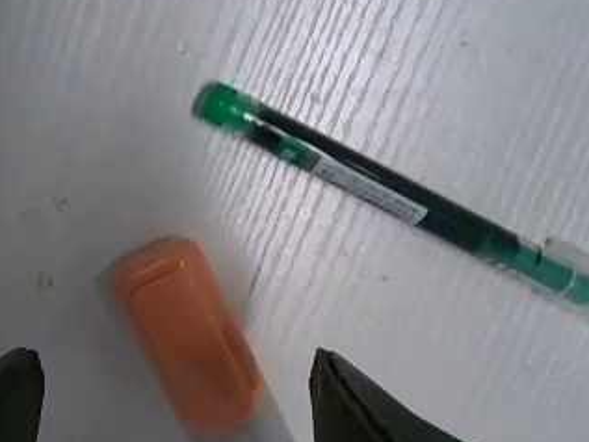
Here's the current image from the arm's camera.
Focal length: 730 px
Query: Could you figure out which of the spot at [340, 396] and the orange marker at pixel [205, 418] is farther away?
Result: orange marker at pixel [205, 418]
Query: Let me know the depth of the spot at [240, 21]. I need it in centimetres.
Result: 16.9
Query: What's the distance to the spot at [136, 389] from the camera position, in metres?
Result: 0.180
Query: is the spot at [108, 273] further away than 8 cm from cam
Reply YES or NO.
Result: YES.
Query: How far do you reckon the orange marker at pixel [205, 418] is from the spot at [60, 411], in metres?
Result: 0.038
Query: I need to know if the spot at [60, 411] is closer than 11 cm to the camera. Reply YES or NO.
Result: NO.
